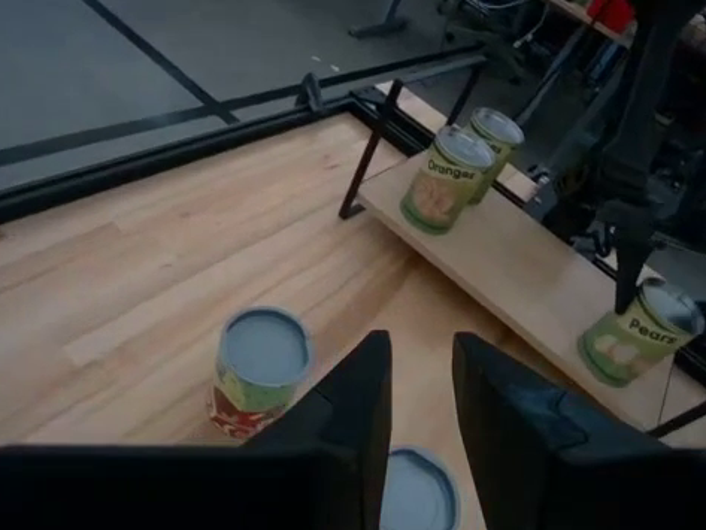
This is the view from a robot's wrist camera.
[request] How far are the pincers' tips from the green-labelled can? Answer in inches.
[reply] 16.5
